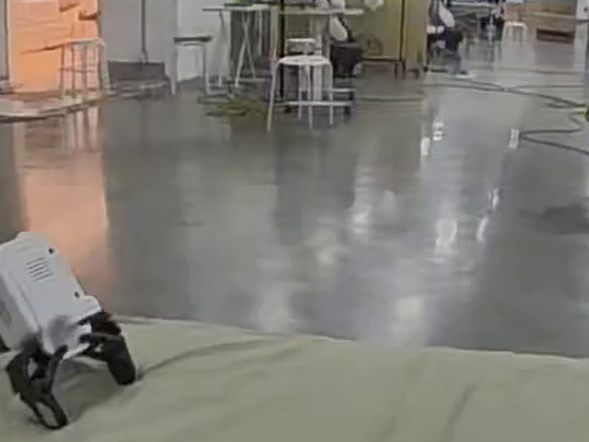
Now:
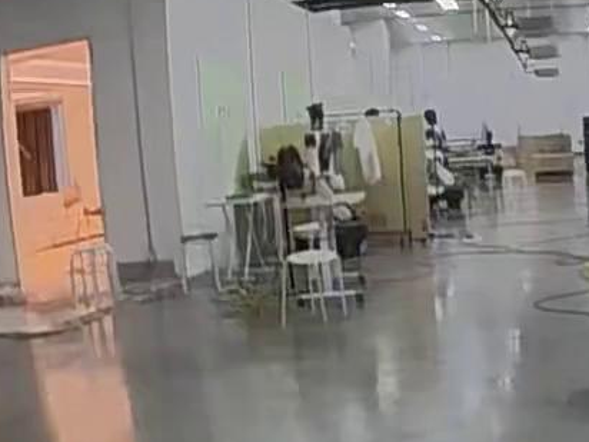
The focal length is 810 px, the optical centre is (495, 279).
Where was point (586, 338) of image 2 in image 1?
[568, 168]
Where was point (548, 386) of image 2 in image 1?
[524, 203]
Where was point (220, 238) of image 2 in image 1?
[215, 42]
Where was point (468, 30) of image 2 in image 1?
out of view
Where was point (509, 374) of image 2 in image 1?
[487, 190]
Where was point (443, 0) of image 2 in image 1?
out of view
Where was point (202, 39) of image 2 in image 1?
out of view
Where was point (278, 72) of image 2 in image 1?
out of view
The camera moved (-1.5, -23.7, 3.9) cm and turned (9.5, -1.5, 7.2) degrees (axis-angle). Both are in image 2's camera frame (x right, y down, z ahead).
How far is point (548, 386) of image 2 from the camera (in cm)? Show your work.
Match in image 1: (524, 203)
Lens distortion: small
With the camera's turn undone = (524, 203) rotated by (-9.5, 1.5, -7.2) degrees = (544, 333)
Parallax in y = 333 − 386 = -53 px
Pixels from centre = 333 − 279 = 54 px
Depth = (focal length × move down − pixels from centre × move ahead) ÷ parallax = (810 × (-23.7) − 54 × 3.9) ÷ (-53) = (-19197 − 210.6) ÷ (-53) = -19407.6 ÷ (-53) = 366.2 cm
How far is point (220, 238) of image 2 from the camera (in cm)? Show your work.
Match in image 1: (215, 42)
Lens distortion: too large to triangulate
Depth by eye ≈ 664.8 cm
